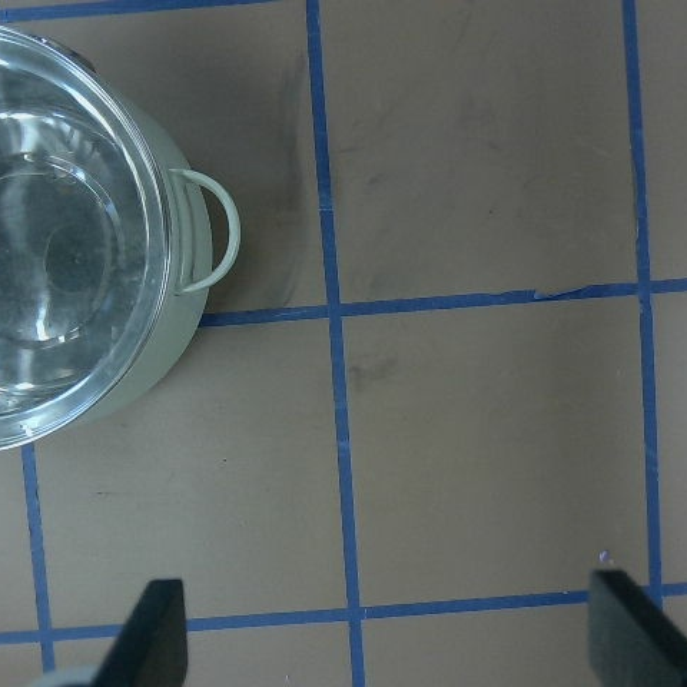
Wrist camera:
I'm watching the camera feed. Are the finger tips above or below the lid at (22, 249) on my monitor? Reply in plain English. In the photo, the finger tips are below the lid at (22, 249).
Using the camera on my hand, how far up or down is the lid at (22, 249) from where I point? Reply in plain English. Approximately 9.4 cm up.
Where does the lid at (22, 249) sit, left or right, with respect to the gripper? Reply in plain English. Looks like left.
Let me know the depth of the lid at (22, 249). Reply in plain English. It's 43.4 cm away.
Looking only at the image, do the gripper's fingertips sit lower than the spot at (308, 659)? No.
